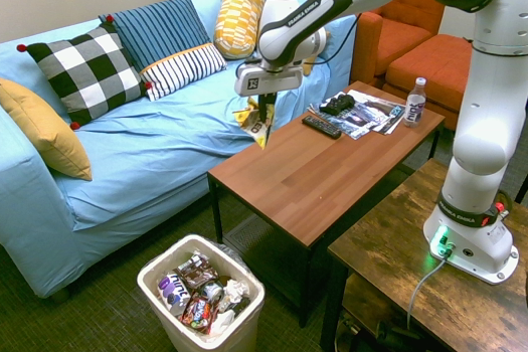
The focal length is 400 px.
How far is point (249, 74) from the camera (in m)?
1.023
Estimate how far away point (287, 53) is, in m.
0.875
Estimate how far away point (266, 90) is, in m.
1.078
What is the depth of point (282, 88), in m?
1.107
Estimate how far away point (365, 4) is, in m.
0.793
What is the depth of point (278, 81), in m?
1.089
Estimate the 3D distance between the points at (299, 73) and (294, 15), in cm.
29.2
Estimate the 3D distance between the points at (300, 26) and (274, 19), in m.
0.154
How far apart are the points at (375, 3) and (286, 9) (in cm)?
24.3
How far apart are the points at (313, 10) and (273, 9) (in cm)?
18.0
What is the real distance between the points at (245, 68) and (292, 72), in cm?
14.5
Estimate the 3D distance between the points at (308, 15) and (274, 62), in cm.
13.7
